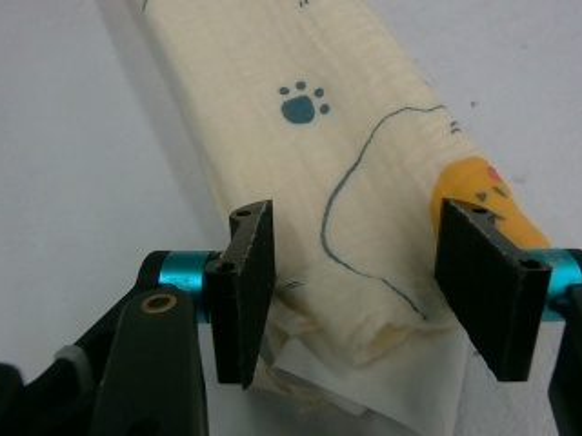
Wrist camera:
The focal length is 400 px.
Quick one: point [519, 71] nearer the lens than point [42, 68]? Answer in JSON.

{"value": true}

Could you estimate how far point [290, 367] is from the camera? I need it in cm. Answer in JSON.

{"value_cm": 8.6}

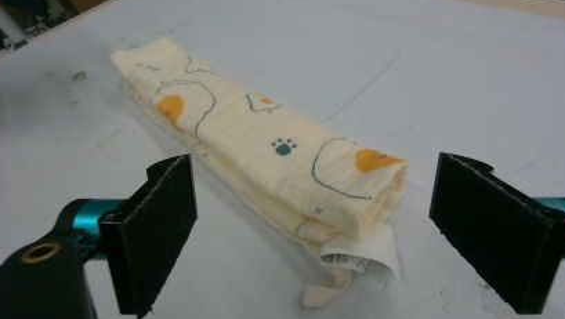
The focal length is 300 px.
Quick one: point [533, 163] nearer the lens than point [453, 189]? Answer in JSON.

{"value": false}

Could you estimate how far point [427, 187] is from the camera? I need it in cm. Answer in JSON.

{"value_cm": 19.0}

